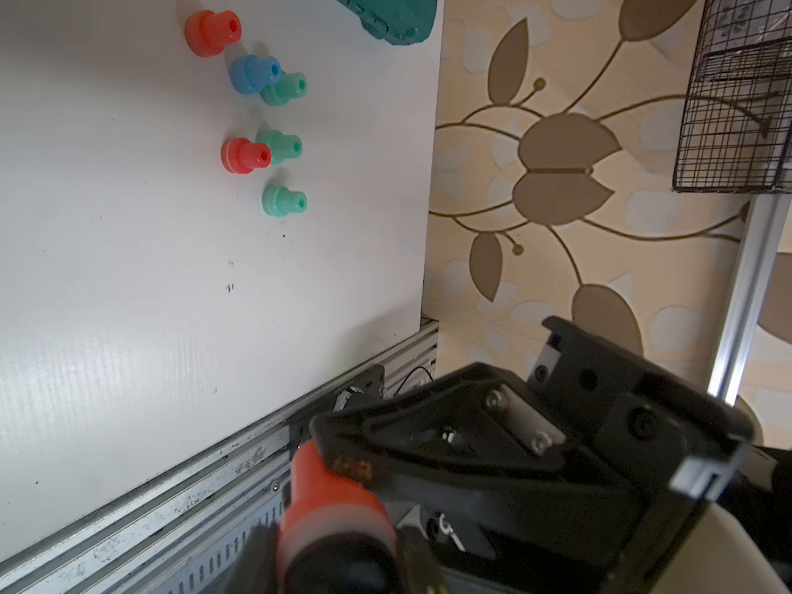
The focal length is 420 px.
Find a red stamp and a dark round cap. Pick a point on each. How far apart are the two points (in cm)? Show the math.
Red stamp: pixel (331, 507), depth ≈ 8.5 cm
Dark round cap: pixel (338, 574), depth ≈ 8.2 cm
Difference across the image ≈ 1.1 cm
Depth difference = 8.5 - 8.2 = 0.3 cm
Distance = √(difference across the image² + depth difference²) = √(1.1² + 0.3²) = 1.1 cm
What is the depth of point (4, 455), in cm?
25.2
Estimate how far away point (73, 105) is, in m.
0.250
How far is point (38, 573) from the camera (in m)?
0.278
